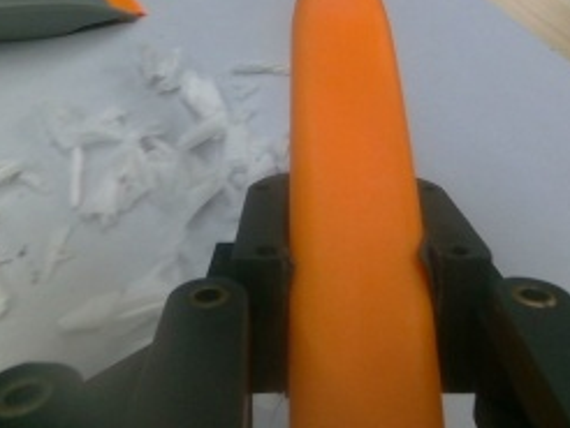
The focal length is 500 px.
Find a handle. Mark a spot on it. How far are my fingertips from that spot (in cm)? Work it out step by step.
Where the fingertips would meet: pixel (337, 225), depth: about 11.2 cm
Handle: pixel (353, 197), depth: about 8.6 cm
Ahead = object depth - fingertip depth = 8.6 - 11.2 = -2.6 cm
Right of the fingertips: about 0.1 cm
Down from the fingertips: about -0.7 cm
Distance = sqrt(ahead^2 + right^2 + down^2) = sqrt((-2.6)^2 + 0.1^2 + (-0.7)^2) = 2.7 cm
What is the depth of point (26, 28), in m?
0.244
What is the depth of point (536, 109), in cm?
26.2
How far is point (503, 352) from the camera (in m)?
0.066
